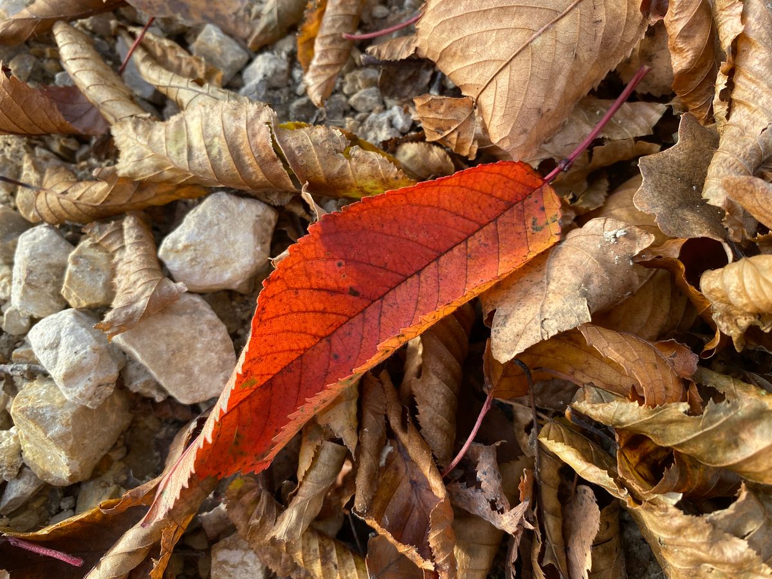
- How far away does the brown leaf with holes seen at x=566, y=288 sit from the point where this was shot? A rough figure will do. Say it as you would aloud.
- sixteen centimetres
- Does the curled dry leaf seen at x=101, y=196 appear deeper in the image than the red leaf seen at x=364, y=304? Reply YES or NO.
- YES
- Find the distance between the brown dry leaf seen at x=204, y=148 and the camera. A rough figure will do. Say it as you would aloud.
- eighteen centimetres
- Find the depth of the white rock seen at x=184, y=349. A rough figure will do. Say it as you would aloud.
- eighteen centimetres
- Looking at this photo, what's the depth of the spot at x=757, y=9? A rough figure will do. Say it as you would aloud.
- sixteen centimetres
